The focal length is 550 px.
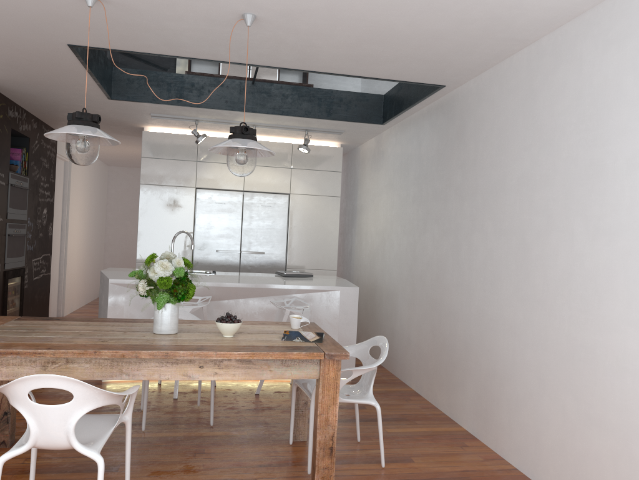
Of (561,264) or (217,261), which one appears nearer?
(561,264)

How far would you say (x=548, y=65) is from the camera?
10.3 feet

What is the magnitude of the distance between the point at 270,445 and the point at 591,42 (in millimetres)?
2873

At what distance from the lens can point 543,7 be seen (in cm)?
280

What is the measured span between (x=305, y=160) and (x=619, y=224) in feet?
15.2

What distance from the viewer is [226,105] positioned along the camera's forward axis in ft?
17.8

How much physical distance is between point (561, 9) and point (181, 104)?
3587 millimetres

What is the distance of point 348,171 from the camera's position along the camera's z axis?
7.62 metres

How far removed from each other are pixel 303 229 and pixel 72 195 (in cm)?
366

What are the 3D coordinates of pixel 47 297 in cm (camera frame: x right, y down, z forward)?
(-346, 73, 705)

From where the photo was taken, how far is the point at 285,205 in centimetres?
677

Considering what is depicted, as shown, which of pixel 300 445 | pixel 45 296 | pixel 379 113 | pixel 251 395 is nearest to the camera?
pixel 300 445

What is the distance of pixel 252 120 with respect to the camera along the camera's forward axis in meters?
5.89

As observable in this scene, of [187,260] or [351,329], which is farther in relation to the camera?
[351,329]

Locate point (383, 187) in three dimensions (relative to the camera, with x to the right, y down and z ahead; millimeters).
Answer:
(697, -568, 6027)

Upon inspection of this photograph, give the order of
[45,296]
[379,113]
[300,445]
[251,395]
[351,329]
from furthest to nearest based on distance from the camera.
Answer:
[45,296], [379,113], [351,329], [251,395], [300,445]

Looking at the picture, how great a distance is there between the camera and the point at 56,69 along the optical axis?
14.2 ft

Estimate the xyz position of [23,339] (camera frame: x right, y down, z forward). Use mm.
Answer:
(-1410, 474, 2636)

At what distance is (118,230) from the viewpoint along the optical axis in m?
10.8

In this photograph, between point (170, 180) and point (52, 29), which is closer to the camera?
point (52, 29)

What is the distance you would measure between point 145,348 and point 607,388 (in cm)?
214

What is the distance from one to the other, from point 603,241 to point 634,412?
0.77 metres

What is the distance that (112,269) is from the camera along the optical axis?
5.28m
